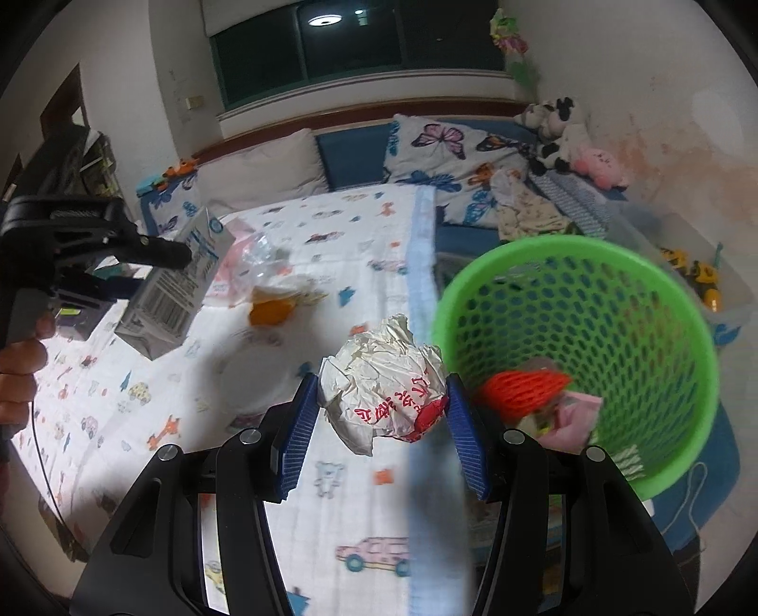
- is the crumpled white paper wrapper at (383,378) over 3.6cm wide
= Yes
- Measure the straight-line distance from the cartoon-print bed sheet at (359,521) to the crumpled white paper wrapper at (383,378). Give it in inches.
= 4.5
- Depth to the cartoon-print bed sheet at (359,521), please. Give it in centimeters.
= 14.5
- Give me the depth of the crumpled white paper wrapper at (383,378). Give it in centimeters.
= 10.8
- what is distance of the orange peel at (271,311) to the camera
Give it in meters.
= 0.275
